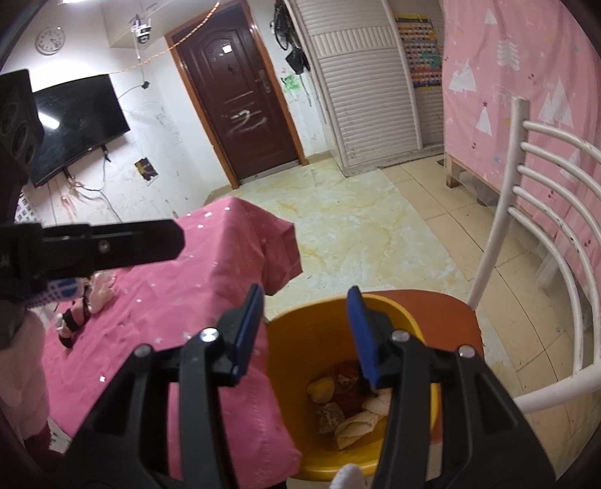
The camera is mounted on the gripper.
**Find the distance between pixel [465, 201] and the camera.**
Close to 48 inches.

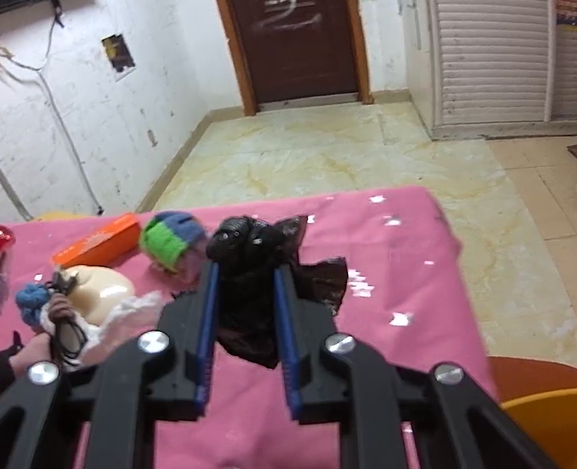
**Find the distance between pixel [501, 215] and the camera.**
Close to 50 inches.

